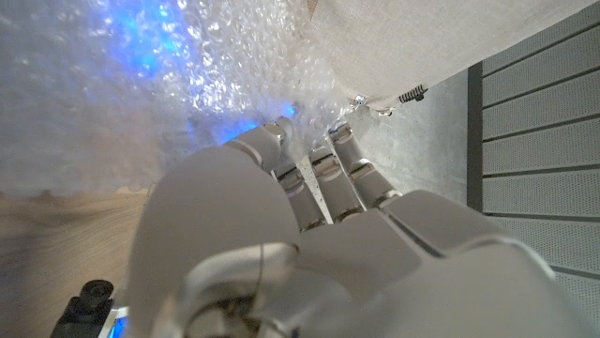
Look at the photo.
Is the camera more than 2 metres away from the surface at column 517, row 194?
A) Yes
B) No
B)
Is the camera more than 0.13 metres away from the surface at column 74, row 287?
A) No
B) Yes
B)
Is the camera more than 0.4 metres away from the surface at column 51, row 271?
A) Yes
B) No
B)
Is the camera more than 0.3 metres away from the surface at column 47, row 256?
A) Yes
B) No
B)
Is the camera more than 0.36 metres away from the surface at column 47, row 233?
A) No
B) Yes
A)
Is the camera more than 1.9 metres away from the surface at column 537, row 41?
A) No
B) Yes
A)
